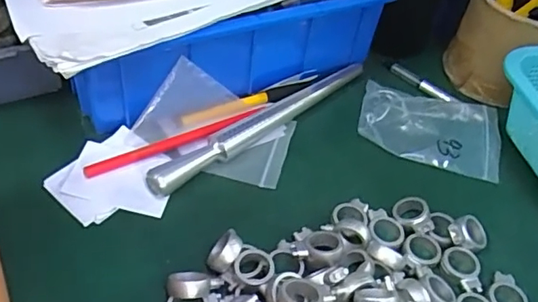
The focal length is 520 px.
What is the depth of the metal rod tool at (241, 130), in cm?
43.7
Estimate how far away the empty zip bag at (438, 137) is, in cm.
45.2
